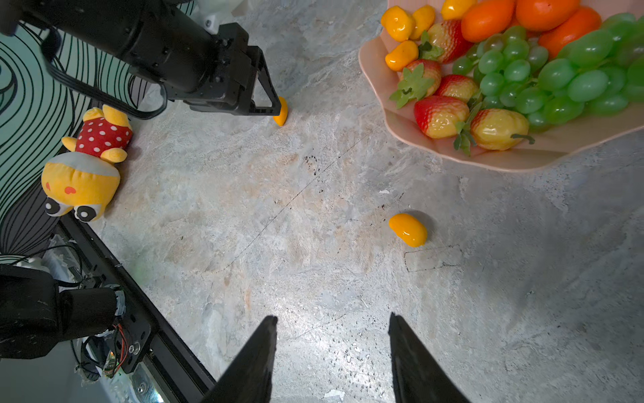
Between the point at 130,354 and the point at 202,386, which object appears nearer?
the point at 202,386

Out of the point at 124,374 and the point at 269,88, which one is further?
the point at 124,374

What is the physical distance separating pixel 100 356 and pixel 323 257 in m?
0.38

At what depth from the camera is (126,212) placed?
0.42 metres

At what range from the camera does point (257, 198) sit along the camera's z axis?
1.067ft

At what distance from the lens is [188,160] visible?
0.40m

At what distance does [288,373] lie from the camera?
25.0 centimetres

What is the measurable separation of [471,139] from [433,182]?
6.6 cm

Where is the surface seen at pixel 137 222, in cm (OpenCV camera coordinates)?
(-34.0, 3.9, 40.4)

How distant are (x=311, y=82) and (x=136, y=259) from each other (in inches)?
15.71

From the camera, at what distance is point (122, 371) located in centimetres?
32.6

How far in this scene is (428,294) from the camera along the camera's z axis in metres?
0.22

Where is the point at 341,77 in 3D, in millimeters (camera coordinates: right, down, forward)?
(21, -165, 329)

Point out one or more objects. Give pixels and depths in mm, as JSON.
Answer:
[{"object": "table", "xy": [314, 209], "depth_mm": 290}]

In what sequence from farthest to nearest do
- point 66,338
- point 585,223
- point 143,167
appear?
point 143,167 → point 66,338 → point 585,223

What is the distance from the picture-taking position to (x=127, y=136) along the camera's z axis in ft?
1.52

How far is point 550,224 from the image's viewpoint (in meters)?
0.21

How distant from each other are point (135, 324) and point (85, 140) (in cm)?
34.3
